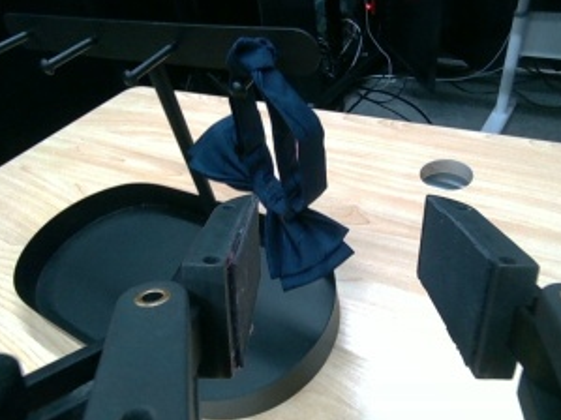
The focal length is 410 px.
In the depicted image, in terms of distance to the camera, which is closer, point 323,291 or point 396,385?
point 396,385

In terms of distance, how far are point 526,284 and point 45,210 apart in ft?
1.67

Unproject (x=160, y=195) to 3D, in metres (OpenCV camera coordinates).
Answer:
(-0.120, -0.014, 0.419)

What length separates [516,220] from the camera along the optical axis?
328mm

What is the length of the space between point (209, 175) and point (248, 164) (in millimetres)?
29

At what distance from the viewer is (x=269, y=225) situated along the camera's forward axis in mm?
244

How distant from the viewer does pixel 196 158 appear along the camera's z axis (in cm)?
25.6

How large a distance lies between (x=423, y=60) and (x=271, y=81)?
1.54m

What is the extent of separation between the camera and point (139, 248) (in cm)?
39.1

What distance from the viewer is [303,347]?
0.913 ft

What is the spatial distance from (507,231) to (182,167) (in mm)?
349

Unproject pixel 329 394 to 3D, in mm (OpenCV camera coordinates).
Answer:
(31, 116, 253)

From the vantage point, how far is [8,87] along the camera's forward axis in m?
0.97

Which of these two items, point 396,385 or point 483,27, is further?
point 483,27

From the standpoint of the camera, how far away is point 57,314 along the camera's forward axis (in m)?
0.35

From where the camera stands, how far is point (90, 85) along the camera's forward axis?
117.5 centimetres

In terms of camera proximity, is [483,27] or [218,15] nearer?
[218,15]
